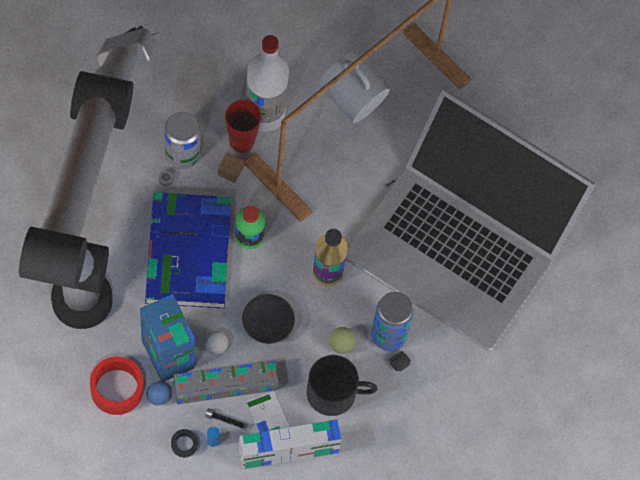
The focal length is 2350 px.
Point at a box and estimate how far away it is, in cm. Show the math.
Pixel: (289, 444)
Edge pixels: (239, 452), (340, 435)
Apparent size = sqrt((340 - 239)^2 + (452 - 435)^2) = 102 px
Actual size ≈ 18.1 cm
Depth = focal length * actual size / apparent size = 2350 * 18.1 / 102 = 417.0 cm
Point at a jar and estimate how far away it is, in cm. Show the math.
Pixel: (392, 321)
Edge pixels: (374, 316), (409, 325)
Apparent size = sqrt((409 - 374)^2 + (325 - 316)^2) = 36 px
Actual size ≈ 6.4 cm
Depth = focal length * actual size / apparent size = 2350 * 6.4 / 36 = 417.8 cm
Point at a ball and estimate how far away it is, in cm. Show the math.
Pixel: (158, 393)
Edge pixels: (150, 402), (166, 385)
Apparent size = sqrt((166 - 150)^2 + (402 - 385)^2) = 23 px
Actual size ≈ 4.3 cm
Depth = focal length * actual size / apparent size = 2350 * 4.3 / 23 = 439.3 cm
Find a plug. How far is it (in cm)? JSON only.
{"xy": [400, 361], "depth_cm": 430.4}
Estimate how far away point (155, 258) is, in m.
4.34
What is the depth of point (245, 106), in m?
4.39
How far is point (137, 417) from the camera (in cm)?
424.9
